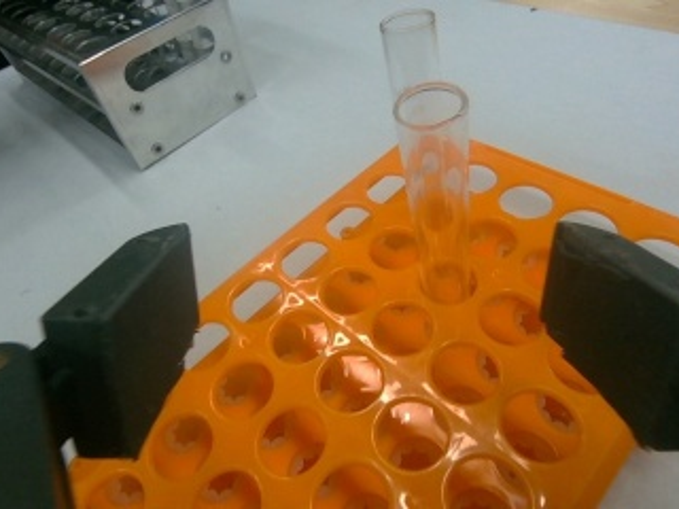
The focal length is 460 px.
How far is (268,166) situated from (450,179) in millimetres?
198

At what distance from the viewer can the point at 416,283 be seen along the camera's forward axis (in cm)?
14.9

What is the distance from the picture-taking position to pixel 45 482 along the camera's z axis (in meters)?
0.046

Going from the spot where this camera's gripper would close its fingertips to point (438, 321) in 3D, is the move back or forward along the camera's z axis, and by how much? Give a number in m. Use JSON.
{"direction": "forward", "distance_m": 0.026}

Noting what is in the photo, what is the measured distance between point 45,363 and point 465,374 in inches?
4.06

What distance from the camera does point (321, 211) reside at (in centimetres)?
17.9

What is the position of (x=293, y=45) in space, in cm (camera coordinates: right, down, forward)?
(-3.8, -17.4, 38.3)

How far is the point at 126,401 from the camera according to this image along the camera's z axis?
2.78 inches

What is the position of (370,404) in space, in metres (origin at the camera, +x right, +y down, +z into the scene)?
(0.009, 0.042, 0.129)

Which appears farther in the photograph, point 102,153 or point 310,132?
point 102,153

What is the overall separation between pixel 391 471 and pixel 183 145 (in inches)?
10.49

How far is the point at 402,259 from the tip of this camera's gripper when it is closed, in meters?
0.050

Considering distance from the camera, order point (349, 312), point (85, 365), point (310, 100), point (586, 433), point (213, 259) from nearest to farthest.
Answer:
point (85, 365) < point (586, 433) < point (349, 312) < point (213, 259) < point (310, 100)

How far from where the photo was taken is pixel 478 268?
149 mm

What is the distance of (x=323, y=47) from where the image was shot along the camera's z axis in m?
0.372

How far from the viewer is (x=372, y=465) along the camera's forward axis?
0.379ft

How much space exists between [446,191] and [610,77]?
245 millimetres

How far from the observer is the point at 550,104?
0.274 metres

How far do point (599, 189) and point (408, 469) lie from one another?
4.51 inches

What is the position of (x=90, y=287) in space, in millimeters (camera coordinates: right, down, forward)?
(-40, 5, 74)

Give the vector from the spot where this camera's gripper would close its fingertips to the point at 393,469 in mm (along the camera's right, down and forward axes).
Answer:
(5, 47, 1)

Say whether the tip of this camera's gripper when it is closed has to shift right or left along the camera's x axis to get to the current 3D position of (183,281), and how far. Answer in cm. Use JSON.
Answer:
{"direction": "left", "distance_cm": 3.9}

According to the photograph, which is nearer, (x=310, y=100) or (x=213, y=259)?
(x=213, y=259)

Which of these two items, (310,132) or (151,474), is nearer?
(151,474)

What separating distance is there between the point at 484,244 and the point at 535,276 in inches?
0.81

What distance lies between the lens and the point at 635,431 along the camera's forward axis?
0.239 ft

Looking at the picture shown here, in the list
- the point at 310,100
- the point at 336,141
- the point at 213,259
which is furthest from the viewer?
the point at 310,100
